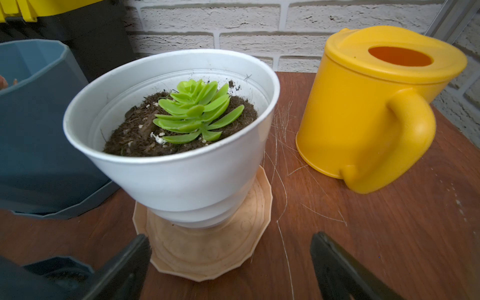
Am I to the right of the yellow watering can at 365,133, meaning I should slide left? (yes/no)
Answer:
No
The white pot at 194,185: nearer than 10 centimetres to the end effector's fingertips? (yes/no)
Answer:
Yes
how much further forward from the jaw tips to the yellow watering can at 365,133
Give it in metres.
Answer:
About 0.076 metres
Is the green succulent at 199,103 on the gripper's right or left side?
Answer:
Left
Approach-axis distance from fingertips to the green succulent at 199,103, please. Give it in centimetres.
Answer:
About 5.4 centimetres
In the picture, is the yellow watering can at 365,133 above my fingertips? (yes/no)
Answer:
Yes
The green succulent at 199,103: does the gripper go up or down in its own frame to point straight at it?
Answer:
Up
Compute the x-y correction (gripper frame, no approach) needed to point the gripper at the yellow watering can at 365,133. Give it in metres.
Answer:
Right 0.117 metres; up 0.032 metres
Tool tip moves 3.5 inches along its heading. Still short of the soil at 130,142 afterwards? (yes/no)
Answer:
No
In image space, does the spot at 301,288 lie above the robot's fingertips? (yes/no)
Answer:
No
